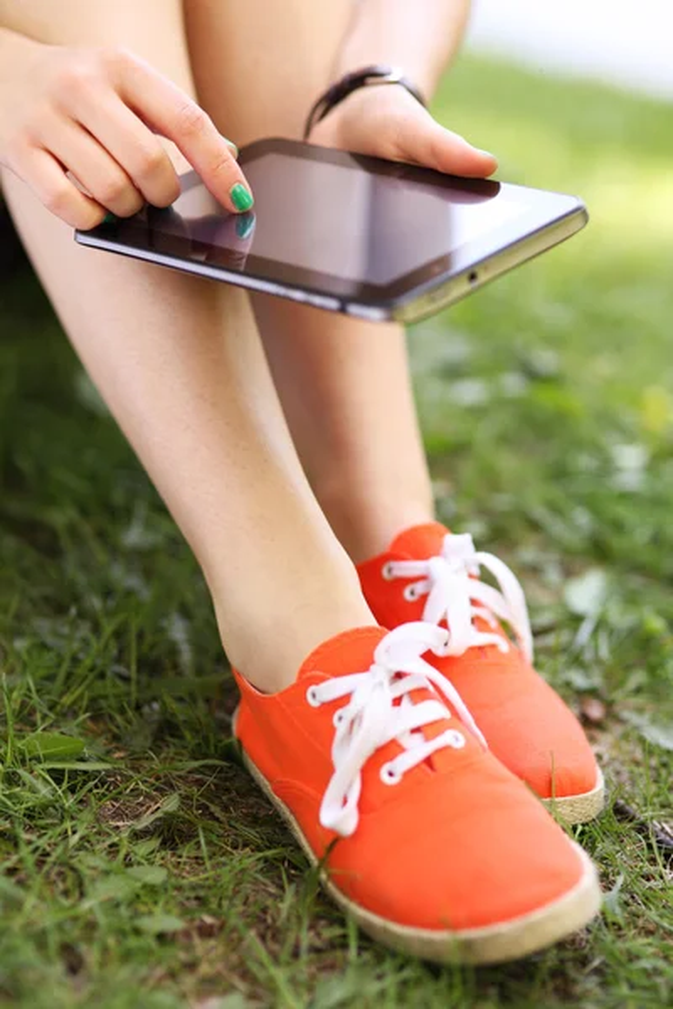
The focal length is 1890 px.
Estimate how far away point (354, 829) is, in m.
0.71
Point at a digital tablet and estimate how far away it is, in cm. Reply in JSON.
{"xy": [349, 231], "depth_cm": 72.7}
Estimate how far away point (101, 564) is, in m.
0.95
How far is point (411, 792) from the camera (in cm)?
70.5
